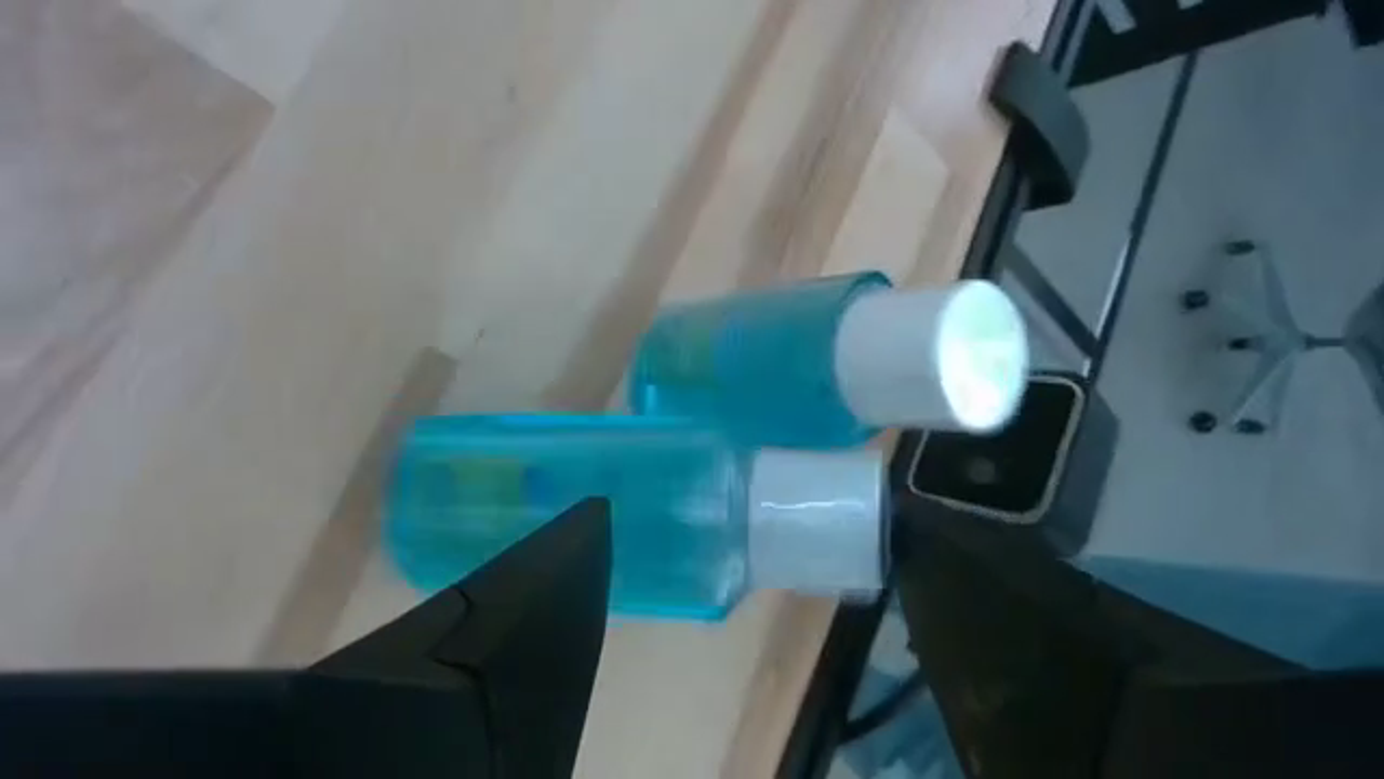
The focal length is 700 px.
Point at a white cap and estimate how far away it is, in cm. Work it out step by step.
Location: (930, 342)
Endpoints: (835, 357), (1028, 357)
Size in pixels = 1028 − 835 = 193 px
Real size ≈ 3.0 cm
Distance = focal length × real size ÷ size in pixels = 700 × 3.0 ÷ 193 = 10.9 cm
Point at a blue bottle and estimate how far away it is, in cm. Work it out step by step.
Location: (491, 472)
Endpoints: (629, 612), (642, 418)
Size in pixels = √((642 − 629)² + (612 − 418)²) = 194 px
Real size ≈ 3.4 cm
Distance = focal length × real size ÷ size in pixels = 700 × 3.4 ÷ 194 = 12.3 cm
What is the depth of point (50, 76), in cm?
11.4
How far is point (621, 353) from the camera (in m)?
0.174
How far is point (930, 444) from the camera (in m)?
0.220
